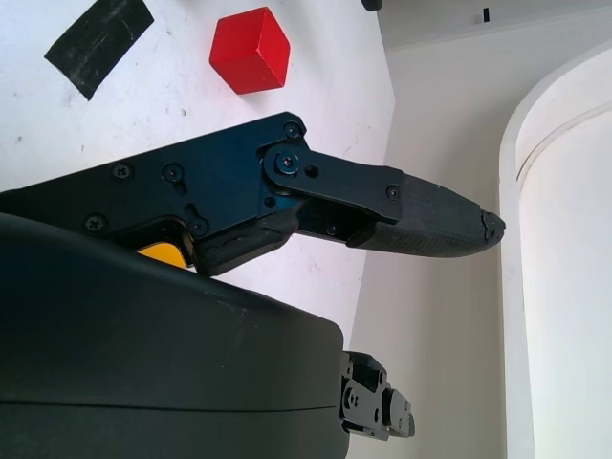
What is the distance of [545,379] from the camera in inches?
22.85

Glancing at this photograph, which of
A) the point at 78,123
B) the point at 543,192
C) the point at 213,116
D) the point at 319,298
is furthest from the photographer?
the point at 543,192

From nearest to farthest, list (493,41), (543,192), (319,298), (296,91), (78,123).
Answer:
(78,123), (296,91), (319,298), (543,192), (493,41)

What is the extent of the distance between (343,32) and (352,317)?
472mm

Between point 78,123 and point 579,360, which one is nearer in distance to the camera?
point 78,123

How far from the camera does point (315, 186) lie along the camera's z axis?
0.086 meters

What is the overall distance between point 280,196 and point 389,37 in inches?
44.70

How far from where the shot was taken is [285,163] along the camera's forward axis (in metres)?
0.086

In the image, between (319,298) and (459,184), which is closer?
(319,298)

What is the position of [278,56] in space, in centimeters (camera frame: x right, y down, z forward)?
(-2.9, -14.3, 30.9)

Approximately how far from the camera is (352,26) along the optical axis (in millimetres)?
594

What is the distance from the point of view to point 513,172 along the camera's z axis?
0.630 metres

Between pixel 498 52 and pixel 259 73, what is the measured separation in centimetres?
80.3

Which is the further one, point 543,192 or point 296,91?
point 543,192

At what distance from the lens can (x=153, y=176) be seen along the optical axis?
0.078 metres

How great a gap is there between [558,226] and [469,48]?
1.670 feet

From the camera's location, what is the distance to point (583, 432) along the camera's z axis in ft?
1.757

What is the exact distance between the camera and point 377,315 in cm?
69.2

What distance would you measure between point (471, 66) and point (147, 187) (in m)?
0.996

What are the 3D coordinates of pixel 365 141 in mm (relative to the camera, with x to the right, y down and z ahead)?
(94, -162, 681)

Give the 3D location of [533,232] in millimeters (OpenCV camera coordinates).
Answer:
(404, 4, 688)

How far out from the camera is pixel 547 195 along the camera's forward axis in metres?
0.709

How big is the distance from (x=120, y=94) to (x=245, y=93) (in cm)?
12.2
